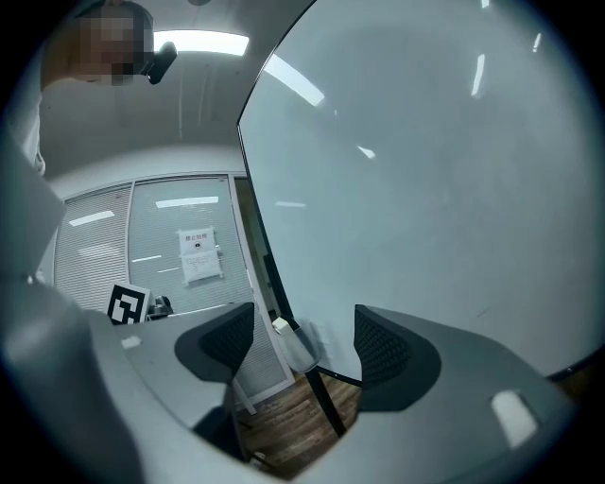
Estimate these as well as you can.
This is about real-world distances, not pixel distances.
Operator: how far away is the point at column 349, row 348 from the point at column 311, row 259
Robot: 0.174m
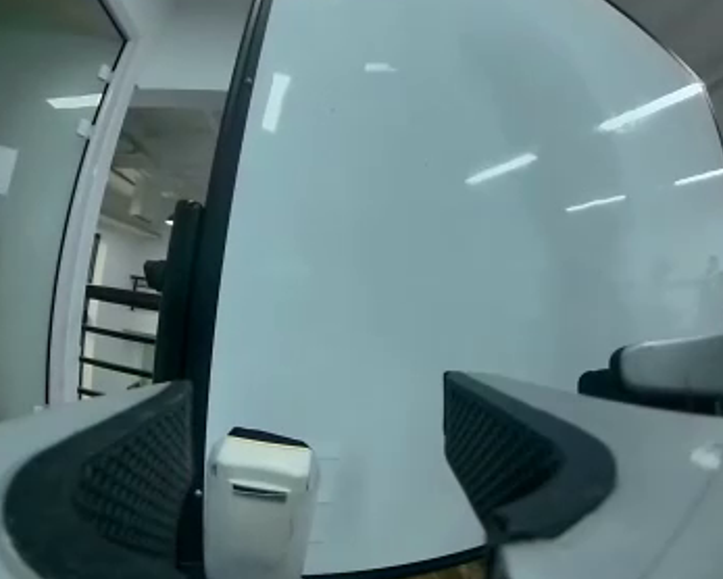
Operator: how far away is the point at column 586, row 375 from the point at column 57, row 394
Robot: 1.806m
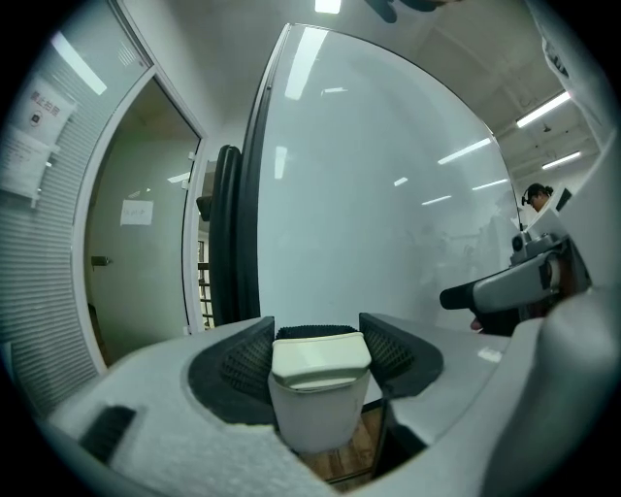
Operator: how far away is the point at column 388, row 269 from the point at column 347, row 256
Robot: 0.050m
